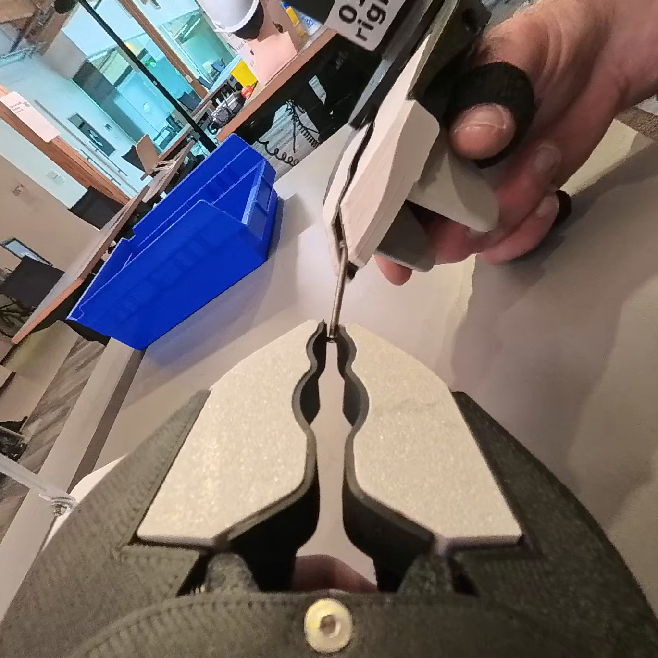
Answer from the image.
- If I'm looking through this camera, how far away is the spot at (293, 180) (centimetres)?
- It's roughly 62.6 cm from the lens.
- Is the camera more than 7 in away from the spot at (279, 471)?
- No
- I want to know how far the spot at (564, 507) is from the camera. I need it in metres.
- Its depth is about 0.065 m.
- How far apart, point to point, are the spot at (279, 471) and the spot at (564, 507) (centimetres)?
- Around 5.1 cm.
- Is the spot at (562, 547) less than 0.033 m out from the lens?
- No
